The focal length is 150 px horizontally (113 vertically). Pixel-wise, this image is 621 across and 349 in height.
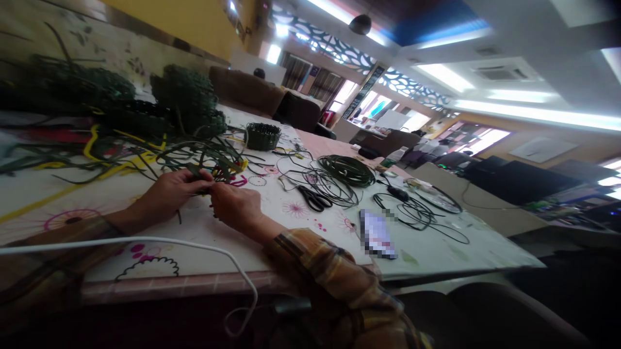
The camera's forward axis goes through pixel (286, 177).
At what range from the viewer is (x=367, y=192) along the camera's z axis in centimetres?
63.0

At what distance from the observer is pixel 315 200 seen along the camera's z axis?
44.7 centimetres

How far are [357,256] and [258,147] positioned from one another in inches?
21.96

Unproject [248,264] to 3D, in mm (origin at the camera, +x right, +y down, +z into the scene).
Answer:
(-64, 192, 252)

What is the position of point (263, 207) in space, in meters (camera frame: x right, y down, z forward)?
(-0.060, 0.098, 0.378)

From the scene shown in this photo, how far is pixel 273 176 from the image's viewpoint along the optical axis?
19.73 inches

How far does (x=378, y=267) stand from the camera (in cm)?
33.3

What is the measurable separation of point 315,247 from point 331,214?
0.669 feet

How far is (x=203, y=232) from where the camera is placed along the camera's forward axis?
0.28 metres

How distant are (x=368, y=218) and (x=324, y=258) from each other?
0.29 meters

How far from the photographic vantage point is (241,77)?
1386 millimetres

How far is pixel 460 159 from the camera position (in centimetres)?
295.1

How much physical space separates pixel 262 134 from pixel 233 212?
44.9 cm

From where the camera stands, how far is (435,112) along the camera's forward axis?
19.808ft

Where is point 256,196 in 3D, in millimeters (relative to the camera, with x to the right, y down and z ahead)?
(-54, 44, 270)

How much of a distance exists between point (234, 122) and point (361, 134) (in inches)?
143.33

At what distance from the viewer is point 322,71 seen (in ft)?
14.57
